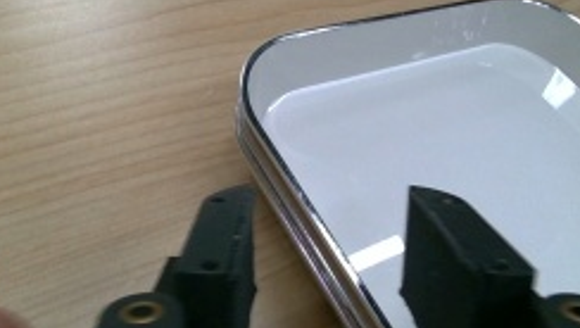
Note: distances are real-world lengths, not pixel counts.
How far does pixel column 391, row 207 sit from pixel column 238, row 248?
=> about 9.6 centimetres
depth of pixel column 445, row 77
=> about 21.0 centimetres
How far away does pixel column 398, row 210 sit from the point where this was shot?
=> about 16.6 centimetres
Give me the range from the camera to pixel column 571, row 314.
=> about 6.7 centimetres
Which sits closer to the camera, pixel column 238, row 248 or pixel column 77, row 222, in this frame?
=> pixel column 238, row 248
